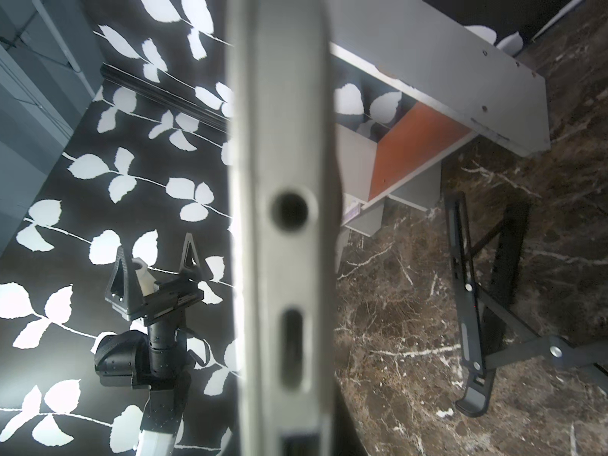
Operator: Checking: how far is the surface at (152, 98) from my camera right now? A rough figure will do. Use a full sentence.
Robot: The estimated depth of the surface at (152, 98) from the camera is 83 cm.
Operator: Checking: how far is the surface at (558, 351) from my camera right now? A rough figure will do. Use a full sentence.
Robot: The estimated depth of the surface at (558, 351) from the camera is 26 cm.
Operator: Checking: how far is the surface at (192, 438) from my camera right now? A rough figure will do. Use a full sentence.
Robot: The estimated depth of the surface at (192, 438) from the camera is 67 cm.
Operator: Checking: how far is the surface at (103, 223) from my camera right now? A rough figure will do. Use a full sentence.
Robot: The estimated depth of the surface at (103, 223) from the camera is 71 cm.
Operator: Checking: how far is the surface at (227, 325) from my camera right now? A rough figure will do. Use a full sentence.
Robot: The estimated depth of the surface at (227, 325) from the camera is 77 cm.
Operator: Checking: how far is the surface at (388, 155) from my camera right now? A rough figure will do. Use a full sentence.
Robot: The estimated depth of the surface at (388, 155) from the camera is 53 cm.
